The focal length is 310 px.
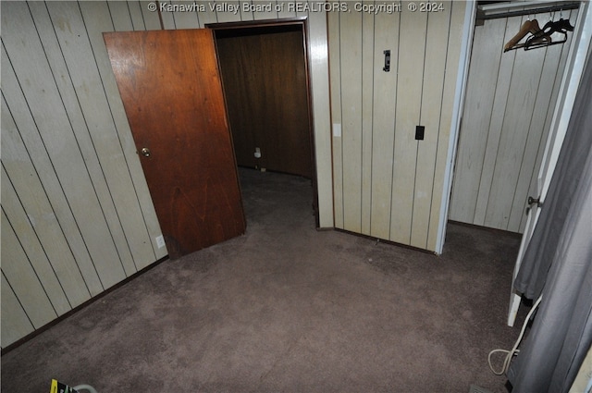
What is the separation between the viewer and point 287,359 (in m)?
1.79

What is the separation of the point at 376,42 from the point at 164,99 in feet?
5.46

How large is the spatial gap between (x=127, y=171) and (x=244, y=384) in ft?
5.80

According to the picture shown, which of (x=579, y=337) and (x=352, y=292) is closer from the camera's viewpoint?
(x=579, y=337)

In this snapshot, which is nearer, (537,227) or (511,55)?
(537,227)

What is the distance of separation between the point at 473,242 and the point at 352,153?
136 centimetres

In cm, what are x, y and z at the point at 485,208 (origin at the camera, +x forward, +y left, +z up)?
(288, -178, -11)

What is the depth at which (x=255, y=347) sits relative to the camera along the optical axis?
1.89 meters

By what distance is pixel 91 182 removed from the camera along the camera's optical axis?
2215mm

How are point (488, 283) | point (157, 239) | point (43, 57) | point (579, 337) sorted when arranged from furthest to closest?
point (157, 239), point (488, 283), point (43, 57), point (579, 337)

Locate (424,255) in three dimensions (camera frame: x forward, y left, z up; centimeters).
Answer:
(264, -110, -51)

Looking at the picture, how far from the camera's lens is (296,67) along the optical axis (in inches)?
162

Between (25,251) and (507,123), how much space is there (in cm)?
364

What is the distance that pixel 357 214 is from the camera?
292 centimetres

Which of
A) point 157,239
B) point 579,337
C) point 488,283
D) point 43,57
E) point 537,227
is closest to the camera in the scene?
point 579,337

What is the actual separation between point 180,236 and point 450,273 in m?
2.30

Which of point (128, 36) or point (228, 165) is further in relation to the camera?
point (228, 165)

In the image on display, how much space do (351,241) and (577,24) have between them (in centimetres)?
208

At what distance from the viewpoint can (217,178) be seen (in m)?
2.81

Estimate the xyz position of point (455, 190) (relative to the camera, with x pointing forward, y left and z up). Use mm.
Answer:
(2973, -1549, 63)

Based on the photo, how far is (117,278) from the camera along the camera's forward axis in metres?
2.48

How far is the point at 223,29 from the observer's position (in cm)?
251

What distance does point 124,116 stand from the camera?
2.33 metres
